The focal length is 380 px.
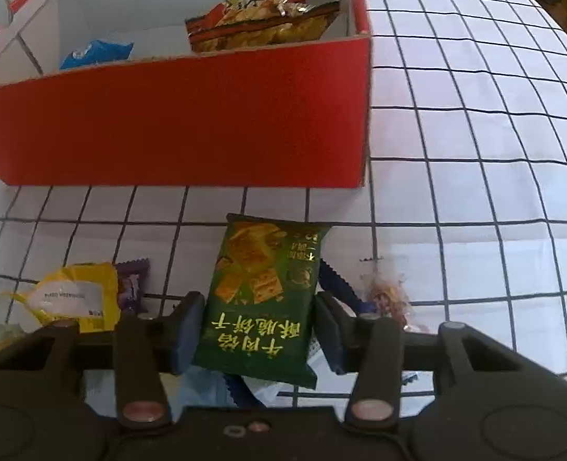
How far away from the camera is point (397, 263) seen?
0.20m

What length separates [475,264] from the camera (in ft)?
0.65

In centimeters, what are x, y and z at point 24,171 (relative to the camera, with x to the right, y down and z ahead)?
(-19.3, -4.2, 24.1)

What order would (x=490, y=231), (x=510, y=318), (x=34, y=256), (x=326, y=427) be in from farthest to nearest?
1. (x=34, y=256)
2. (x=490, y=231)
3. (x=510, y=318)
4. (x=326, y=427)

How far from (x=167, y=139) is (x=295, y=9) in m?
0.13

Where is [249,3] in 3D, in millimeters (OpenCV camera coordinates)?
(-21, -154, 231)

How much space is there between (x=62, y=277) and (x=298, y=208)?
0.451 feet

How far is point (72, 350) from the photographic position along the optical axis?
75 mm

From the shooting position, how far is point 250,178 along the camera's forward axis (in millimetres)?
228

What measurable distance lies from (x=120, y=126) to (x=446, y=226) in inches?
7.46

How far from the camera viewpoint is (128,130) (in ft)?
0.62

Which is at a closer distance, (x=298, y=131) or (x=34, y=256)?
(x=298, y=131)

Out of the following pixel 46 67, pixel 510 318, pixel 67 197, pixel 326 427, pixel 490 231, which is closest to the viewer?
pixel 326 427

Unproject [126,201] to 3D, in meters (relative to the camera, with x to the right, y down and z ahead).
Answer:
(-0.104, -0.019, 0.243)

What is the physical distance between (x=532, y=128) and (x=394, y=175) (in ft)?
0.41

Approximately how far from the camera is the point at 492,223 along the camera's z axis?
21.0 centimetres

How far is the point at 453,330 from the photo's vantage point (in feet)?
0.28

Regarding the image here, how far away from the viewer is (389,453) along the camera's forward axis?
0.05m

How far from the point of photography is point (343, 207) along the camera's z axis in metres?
0.23

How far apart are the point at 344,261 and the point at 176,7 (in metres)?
0.29

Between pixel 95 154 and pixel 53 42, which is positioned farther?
pixel 53 42

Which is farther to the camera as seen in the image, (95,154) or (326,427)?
(95,154)

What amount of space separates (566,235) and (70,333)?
25.9 centimetres
